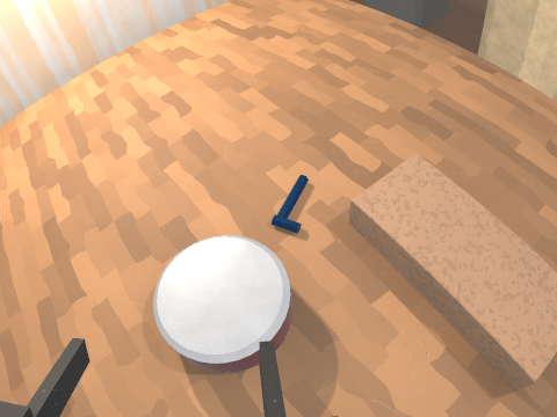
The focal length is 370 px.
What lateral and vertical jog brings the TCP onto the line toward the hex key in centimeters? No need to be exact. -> right 6 / up 1
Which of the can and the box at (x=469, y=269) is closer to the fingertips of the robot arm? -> can
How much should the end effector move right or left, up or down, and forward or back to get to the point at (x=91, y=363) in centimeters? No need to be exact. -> left 8 / down 9 / forward 11
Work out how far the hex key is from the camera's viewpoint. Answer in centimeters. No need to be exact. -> 28
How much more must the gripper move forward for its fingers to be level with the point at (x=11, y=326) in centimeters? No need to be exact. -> 14
